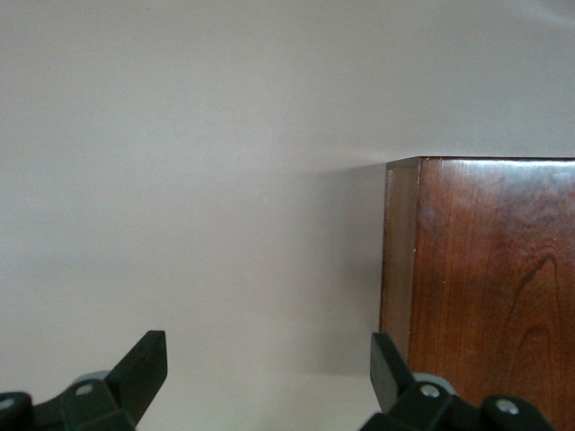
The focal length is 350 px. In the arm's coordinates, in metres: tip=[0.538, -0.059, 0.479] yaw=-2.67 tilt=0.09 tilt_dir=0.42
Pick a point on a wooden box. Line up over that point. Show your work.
Wooden box: pixel (478, 292)
Spot straight below the gripper: (309, 231)
Gap right in the picture ≈ 0.214 m
Gap up in the picture ≈ -0.052 m
Picture right, in the arm's axes = (cos(yaw), sin(yaw)) = (cos(-2.67), sin(-2.67)) = (-0.891, -0.454)
Picture up, in the arm's axes = (-sin(yaw), cos(yaw)) = (0.454, -0.891)
Move = gap right × picture right + gap up × picture up = 0.214 × (-0.891, -0.454) + (-0.052) × (0.454, -0.891) = (-0.214, -0.051) m
Goal = tip + move = (0.538, -0.059) + (-0.214, -0.051) = (0.324, -0.110) m
Distance to move = √((-0.214)² + (-0.051)²) = 0.220 m
Lined up already (within 0.02 m)? 0.220 ≥ 0.02, so no
